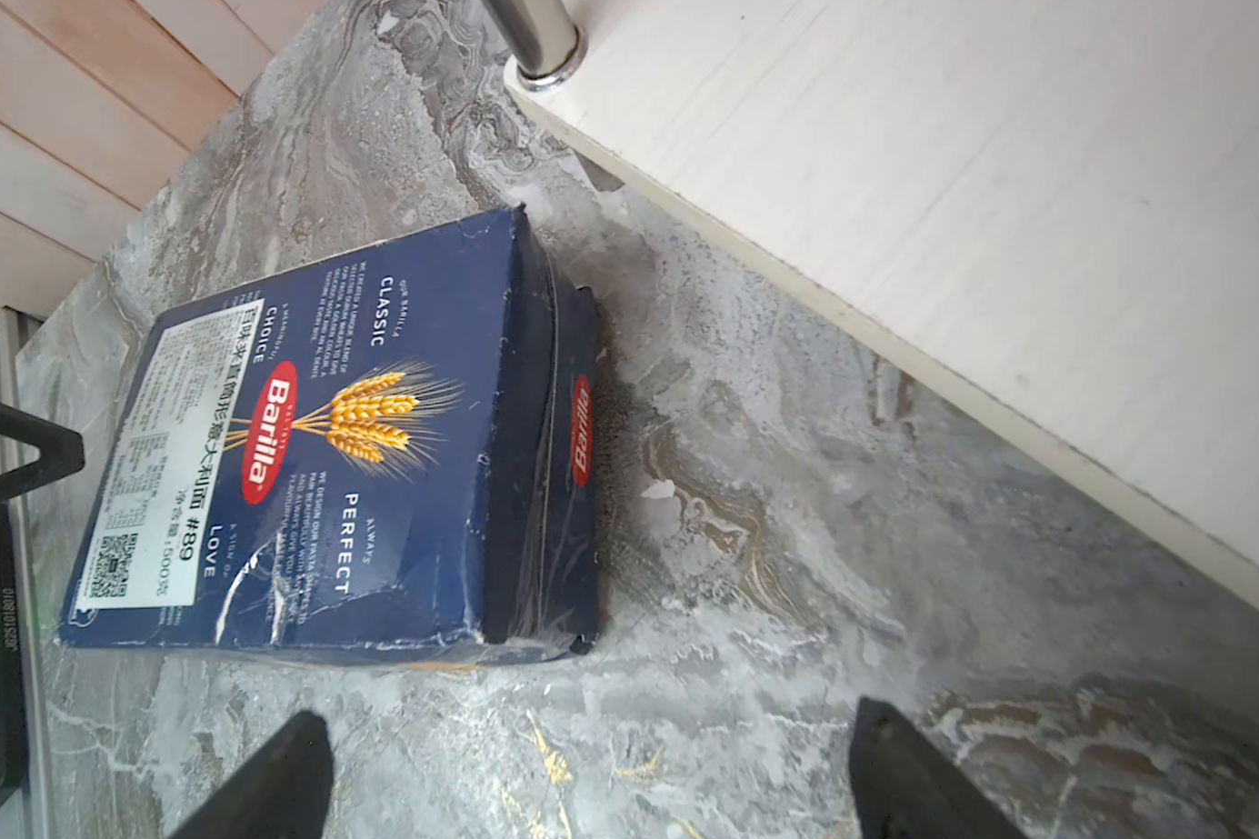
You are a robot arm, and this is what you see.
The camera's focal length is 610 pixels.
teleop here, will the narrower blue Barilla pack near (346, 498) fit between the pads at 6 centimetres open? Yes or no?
No.
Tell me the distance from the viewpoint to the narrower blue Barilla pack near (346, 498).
20.2 centimetres.
